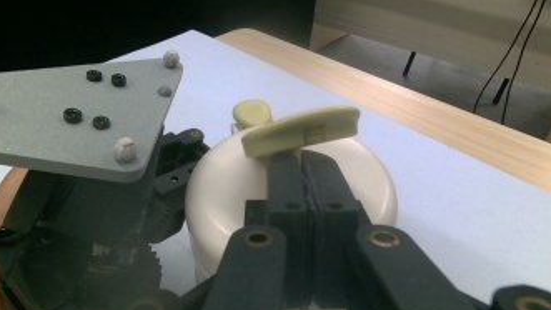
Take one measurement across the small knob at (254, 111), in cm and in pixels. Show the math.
Actual span ≈ 1.8 cm
Endpoints: (233, 118), (268, 108)
Apparent span = √((268 − 233)² + (118 − 108)²) = 36 px
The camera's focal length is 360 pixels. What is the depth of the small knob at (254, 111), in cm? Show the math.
Depth = focal length × actual span ÷ apparent span = 360 × 1.8 ÷ 36 = 18.0 cm
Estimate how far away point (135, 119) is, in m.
0.10
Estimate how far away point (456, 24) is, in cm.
125.0
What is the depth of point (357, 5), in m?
1.45
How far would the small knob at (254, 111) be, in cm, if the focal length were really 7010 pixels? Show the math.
Depth = focal length × actual span ÷ apparent span = 7010 × 1.8 ÷ 36 = 350.5 cm
